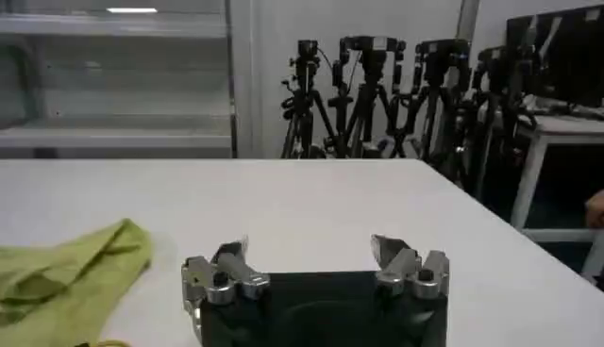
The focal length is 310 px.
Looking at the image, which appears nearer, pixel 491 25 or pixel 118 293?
pixel 118 293

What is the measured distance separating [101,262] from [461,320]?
355 millimetres

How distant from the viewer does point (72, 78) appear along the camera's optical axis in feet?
4.398

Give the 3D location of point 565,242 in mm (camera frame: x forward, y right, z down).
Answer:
(1359, 1143, 278)

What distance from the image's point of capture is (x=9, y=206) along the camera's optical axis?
44.9cm

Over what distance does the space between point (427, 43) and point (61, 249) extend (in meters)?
1.321

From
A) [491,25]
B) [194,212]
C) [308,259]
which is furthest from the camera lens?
[491,25]

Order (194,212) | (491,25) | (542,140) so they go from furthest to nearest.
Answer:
(491,25), (542,140), (194,212)

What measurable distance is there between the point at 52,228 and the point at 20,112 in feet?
4.256

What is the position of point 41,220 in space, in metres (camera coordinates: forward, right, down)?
(0.413, -0.354, 0.054)

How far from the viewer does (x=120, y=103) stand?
138.9cm

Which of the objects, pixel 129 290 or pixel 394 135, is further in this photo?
pixel 394 135

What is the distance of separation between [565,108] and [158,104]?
6.250 feet

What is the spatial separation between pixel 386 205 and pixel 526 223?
1.186 m

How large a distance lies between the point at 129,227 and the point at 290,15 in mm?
1408

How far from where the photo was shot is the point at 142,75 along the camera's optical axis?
135.8 centimetres

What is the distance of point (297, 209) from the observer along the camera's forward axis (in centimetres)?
45.8

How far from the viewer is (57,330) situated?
0.245 metres

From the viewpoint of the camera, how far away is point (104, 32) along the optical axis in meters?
0.973

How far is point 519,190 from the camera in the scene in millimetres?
1250

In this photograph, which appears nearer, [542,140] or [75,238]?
[75,238]

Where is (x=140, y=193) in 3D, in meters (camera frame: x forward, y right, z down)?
(0.502, -0.267, 0.023)

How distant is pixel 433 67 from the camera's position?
1.222m
